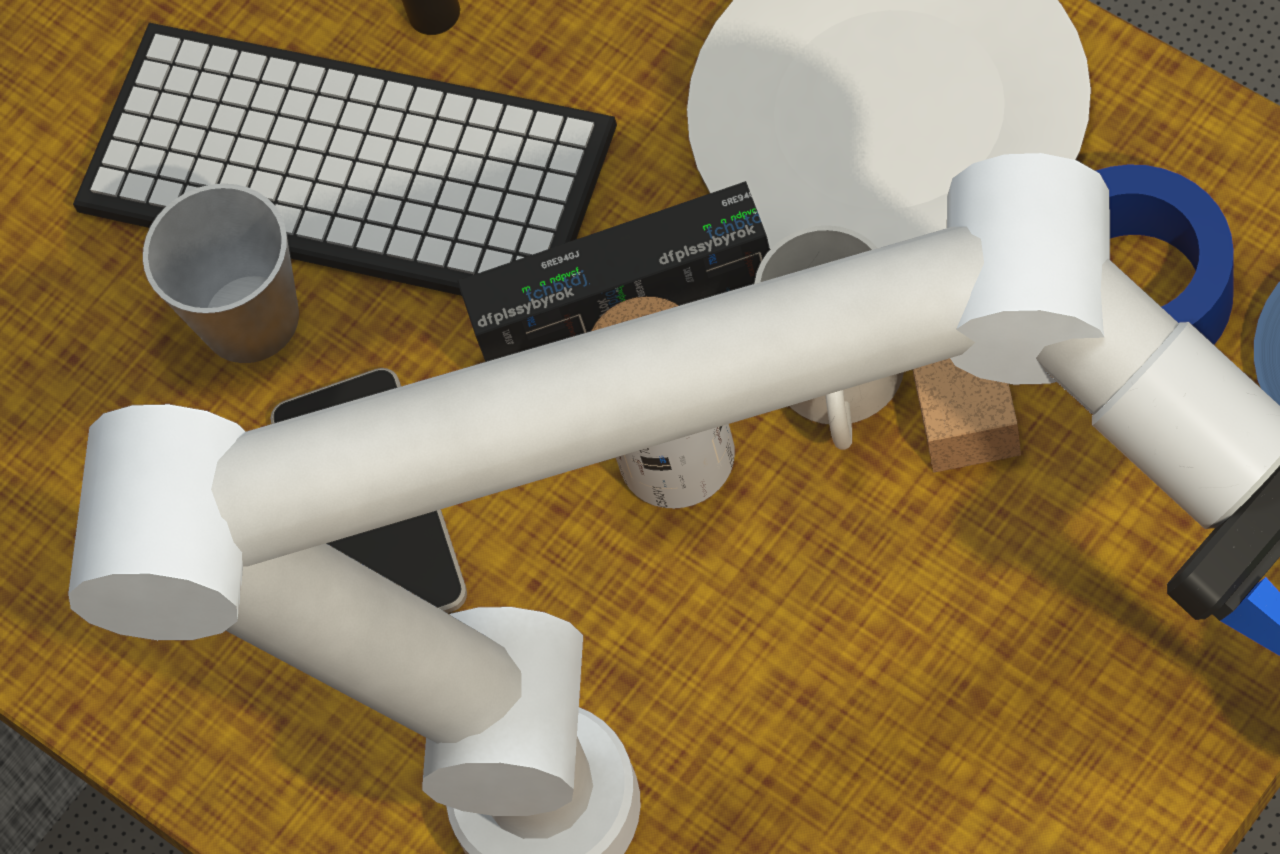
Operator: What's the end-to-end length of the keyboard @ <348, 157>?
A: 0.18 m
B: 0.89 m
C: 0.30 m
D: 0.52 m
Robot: C: 0.30 m
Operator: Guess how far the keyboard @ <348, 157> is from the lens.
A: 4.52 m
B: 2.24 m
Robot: B: 2.24 m
